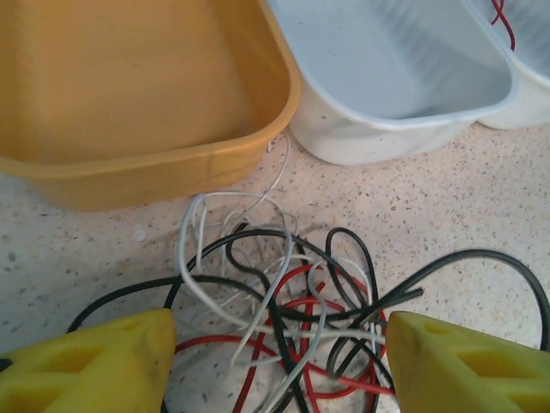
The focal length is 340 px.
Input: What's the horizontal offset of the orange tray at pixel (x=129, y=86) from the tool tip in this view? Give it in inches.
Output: About 4 in to the left, I think.
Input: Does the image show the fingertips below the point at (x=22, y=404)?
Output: No.
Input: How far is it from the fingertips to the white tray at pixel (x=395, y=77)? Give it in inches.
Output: Around 11 in to the white tray at pixel (x=395, y=77).
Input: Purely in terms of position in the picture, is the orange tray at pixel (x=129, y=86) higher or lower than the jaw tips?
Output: The orange tray at pixel (x=129, y=86) is higher in the picture.
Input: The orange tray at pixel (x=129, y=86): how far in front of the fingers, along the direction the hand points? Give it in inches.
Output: Approximately 7 in.
